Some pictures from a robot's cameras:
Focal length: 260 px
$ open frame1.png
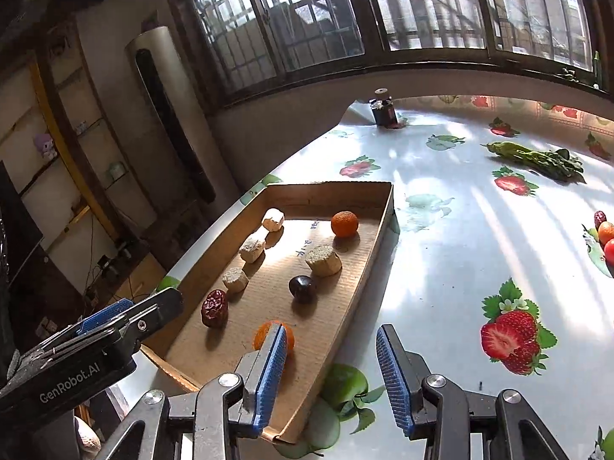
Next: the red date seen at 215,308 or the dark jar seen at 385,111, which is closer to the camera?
the red date
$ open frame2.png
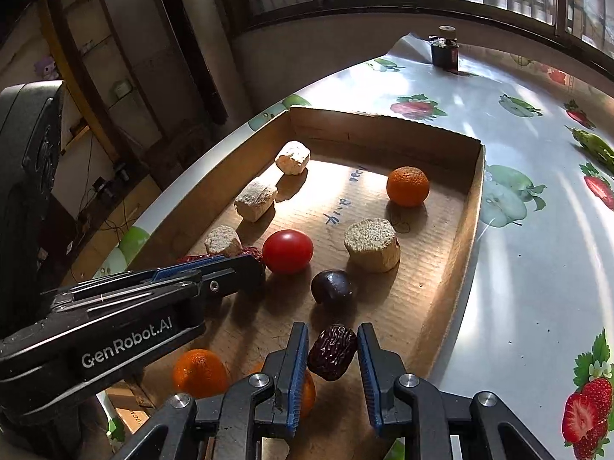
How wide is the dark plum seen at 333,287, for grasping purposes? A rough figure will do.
1 in
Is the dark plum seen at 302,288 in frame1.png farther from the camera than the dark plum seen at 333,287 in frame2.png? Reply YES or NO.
YES
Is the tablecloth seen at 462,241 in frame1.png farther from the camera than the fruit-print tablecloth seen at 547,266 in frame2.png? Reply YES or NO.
YES
